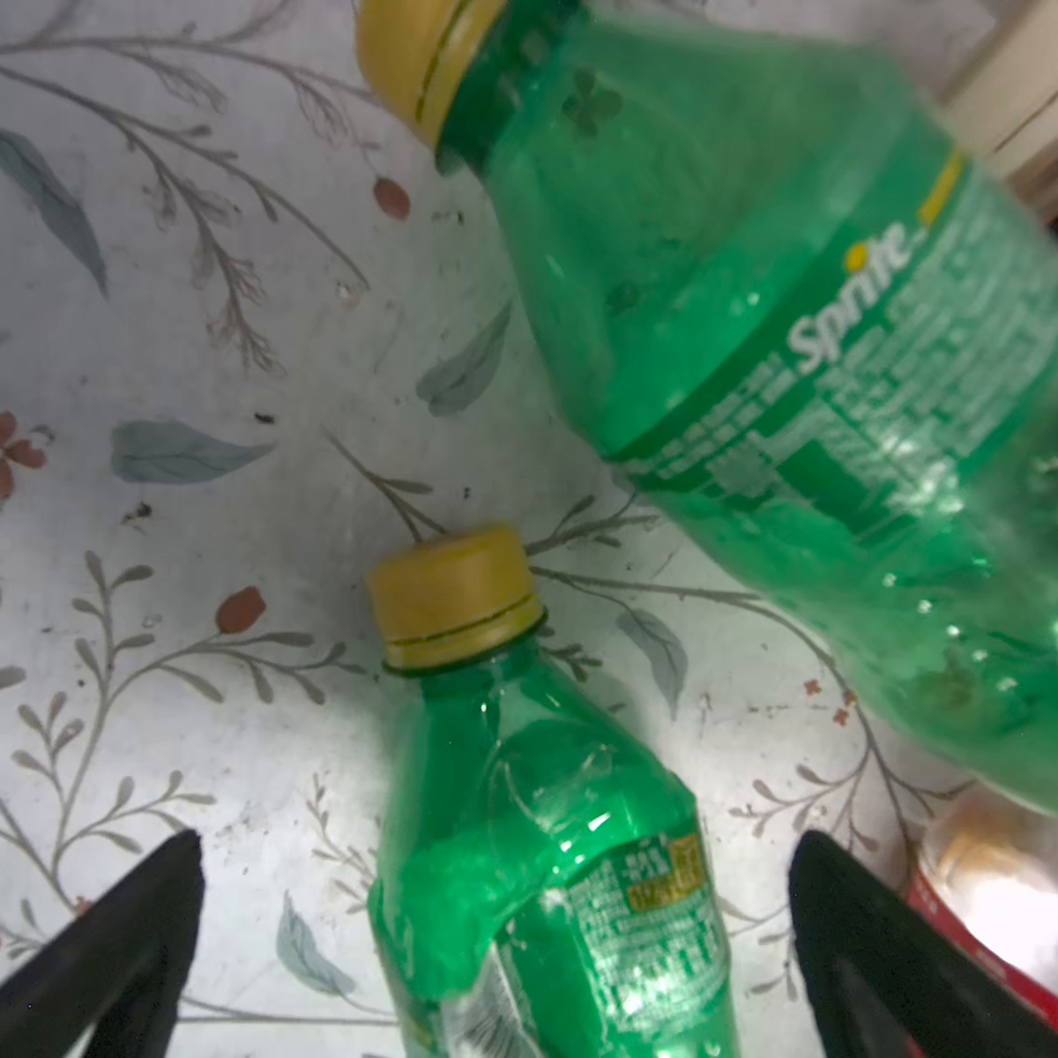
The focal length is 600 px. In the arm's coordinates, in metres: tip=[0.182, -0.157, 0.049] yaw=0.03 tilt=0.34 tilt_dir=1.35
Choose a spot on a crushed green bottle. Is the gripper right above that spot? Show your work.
Crushed green bottle: pixel (552, 871)
Where the gripper would land: (485, 857)
Offset right in the image ≈ 0.011 m
Offset up in the image ≈ -0.002 m
Image right, in the arm's axes = (cos(yaw), sin(yaw)) = (cos(0.03), sin(0.03)) = (1.000, 0.030)
Image up, in the arm's axes = (-sin(yaw), cos(yaw)) = (-0.030, 1.000)
Move = offset right × image right + offset up × image up = 0.011 × (1.000, 0.030) + (-0.002) × (-0.030, 1.000) = (0.011, -0.002) m
New position = tip + move = (0.182, -0.157) + (0.011, -0.002) = (0.193, -0.159) m
Length of the move = √(0.011² + (-0.002)²) = 0.011 m
Lined up (within 0.02 m)? 0.011 < 0.02, so yes
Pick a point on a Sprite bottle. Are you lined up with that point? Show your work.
Sprite bottle: pixel (837, 384)
Where the gripper would land: (485, 857)
Offset right in the image ≈ 0.038 m
Offset up in the image ≈ 0.070 m
Image right, in the arm's axes = (cos(yaw), sin(yaw)) = (cos(0.03), sin(0.03)) = (1.000, 0.030)
Image up, in the arm's axes = (-sin(yaw), cos(yaw)) = (-0.030, 1.000)
Move = offset right × image right + offset up × image up = 0.038 × (1.000, 0.030) + 0.070 × (-0.030, 1.000) = (0.036, 0.071) m
New position = tip + move = (0.182, -0.157) + (0.036, 0.071) = (0.218, -0.086) m
Length of the move = √(0.036² + 0.071²) = 0.080 m
Lined up (within 0.02 m)? 0.080 ≥ 0.02, so no
